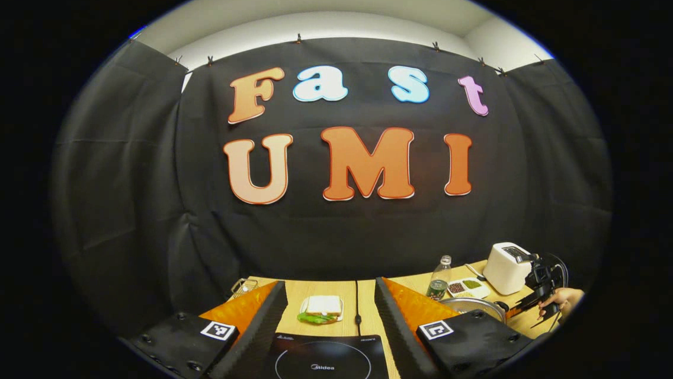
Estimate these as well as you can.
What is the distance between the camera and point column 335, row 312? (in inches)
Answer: 18 inches.
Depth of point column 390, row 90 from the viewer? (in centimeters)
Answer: 61 centimeters.
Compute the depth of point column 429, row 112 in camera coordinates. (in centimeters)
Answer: 61 centimeters.
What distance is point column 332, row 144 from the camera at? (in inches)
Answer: 25 inches.
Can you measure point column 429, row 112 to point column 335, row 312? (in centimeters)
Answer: 84 centimeters.
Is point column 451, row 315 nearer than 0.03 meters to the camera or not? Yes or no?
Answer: No.
